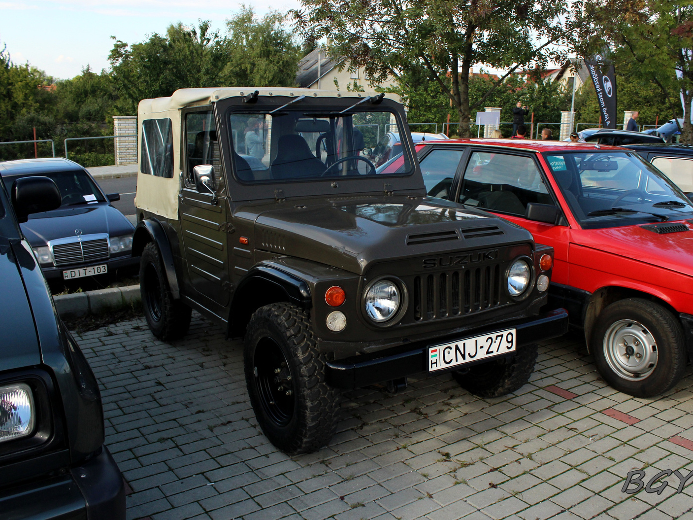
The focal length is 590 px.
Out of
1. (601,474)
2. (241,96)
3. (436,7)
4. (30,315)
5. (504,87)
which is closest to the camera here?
(30,315)

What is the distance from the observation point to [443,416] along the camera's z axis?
13.6ft

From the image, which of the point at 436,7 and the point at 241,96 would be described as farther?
the point at 436,7

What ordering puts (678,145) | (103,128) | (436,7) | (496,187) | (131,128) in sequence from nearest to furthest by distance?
(496,187)
(678,145)
(436,7)
(131,128)
(103,128)

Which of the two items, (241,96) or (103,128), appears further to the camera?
(103,128)

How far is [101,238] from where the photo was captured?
7.04 metres

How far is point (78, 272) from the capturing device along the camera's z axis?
6.83m

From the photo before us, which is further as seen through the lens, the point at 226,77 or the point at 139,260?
the point at 226,77

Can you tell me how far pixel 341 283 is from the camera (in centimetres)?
308

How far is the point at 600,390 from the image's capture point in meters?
4.55

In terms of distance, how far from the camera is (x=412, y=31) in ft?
31.9

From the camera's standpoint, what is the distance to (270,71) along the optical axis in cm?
4324

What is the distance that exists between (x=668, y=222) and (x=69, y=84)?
58.1 metres

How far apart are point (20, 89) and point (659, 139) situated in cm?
3428

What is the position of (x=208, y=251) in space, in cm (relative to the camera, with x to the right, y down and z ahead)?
(-106, -7, 452)

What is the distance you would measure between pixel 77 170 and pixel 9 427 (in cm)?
706

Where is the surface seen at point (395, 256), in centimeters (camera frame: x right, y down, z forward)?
(26, -2, 315)

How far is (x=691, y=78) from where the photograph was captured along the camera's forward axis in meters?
10.5

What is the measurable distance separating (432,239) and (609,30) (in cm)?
802

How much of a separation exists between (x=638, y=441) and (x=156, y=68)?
33787 mm

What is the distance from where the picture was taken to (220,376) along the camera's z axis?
189 inches

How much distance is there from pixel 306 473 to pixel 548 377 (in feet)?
7.68

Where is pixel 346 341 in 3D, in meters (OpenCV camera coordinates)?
(0.00, 0.44, 3.18)
